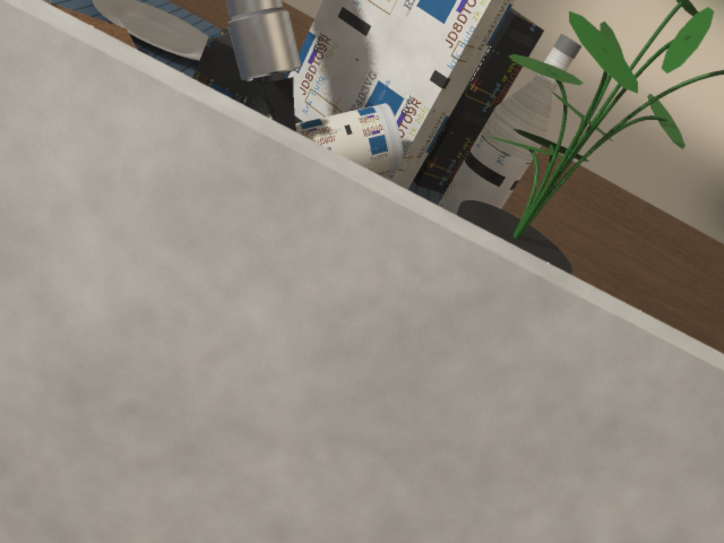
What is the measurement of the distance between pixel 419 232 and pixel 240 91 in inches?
29.70

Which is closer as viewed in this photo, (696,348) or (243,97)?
(696,348)

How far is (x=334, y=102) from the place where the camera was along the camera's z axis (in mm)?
844

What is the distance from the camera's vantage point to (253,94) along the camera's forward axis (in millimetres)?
986

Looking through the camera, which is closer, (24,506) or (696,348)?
(696,348)

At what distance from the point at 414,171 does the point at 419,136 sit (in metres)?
0.060

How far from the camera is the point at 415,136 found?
797 millimetres

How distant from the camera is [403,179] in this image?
84.4 centimetres

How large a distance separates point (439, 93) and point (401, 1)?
0.348ft

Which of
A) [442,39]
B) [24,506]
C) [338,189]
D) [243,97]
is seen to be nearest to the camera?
[338,189]

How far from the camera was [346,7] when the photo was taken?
817 mm

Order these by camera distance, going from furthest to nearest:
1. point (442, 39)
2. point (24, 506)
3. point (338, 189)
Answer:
point (442, 39), point (24, 506), point (338, 189)

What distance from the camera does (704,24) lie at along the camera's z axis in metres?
0.580

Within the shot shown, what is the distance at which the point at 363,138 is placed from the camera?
716 mm

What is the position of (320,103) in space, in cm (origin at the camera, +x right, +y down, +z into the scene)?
(-4.7, -19.3, 85.4)

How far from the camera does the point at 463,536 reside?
35.6 cm

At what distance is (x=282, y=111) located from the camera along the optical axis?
0.684 meters

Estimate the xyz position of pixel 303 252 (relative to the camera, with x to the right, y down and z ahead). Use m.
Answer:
(-0.023, -0.007, 0.297)

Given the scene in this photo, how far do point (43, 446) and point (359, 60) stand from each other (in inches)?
22.85

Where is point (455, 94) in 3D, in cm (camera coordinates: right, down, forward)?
(10.2, -19.4, 80.6)

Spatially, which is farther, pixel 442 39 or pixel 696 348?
pixel 442 39

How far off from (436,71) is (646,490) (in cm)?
53.9

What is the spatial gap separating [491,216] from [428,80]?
158 mm
